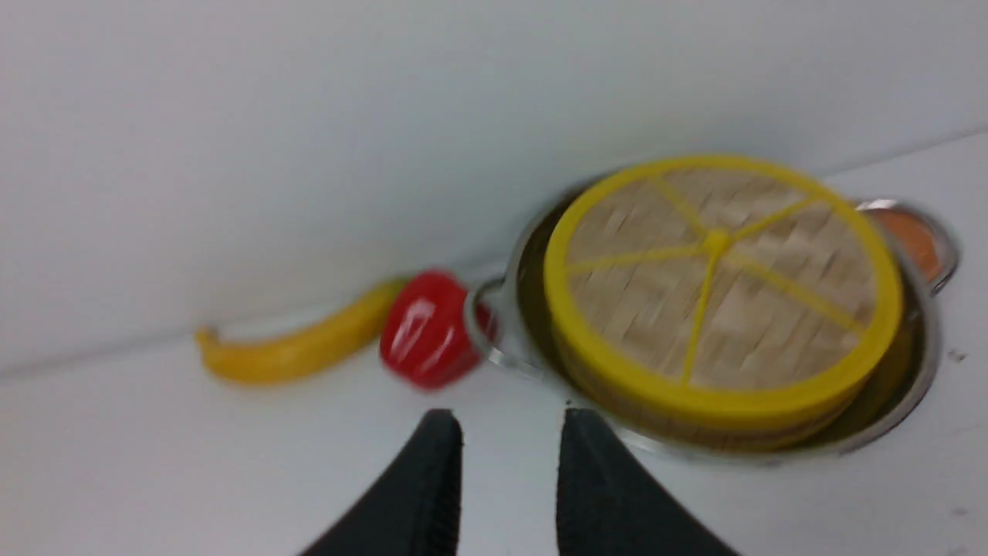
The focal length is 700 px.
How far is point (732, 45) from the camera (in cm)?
49.6
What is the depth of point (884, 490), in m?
0.46
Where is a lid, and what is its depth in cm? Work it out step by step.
Pixel: (725, 288)
Edges: (546, 286), (900, 286)
Size in the image = 900 - 546 = 354 px
True size ≈ 22.8 cm
Depth = focal length * true size / size in the image = 700 * 22.8 / 354 = 45.1 cm
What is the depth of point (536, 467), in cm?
47.6
